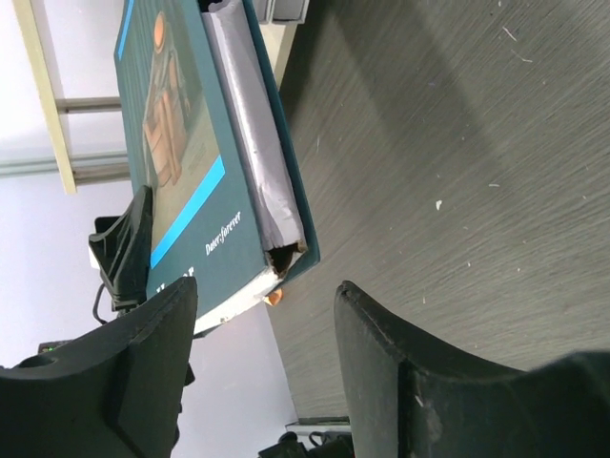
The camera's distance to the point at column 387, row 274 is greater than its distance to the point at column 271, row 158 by 32.5 centimetres.
